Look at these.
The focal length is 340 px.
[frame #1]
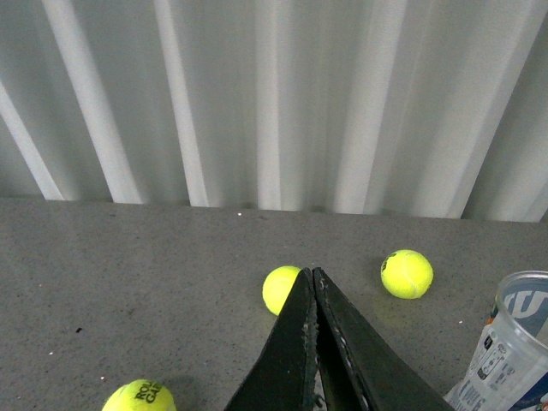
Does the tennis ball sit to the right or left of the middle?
right
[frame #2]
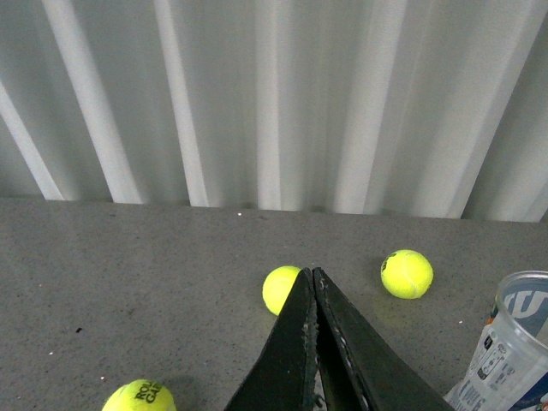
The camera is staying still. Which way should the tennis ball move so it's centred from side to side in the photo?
left
